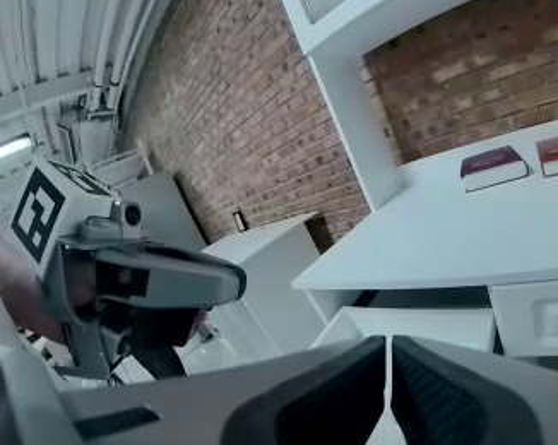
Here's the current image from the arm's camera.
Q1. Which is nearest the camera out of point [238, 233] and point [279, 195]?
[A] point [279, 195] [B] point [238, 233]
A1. A

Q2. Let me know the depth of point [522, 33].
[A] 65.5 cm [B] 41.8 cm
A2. B

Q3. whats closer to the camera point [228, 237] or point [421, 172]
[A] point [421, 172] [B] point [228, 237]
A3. A

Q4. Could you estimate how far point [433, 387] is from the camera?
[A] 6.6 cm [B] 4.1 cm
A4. A

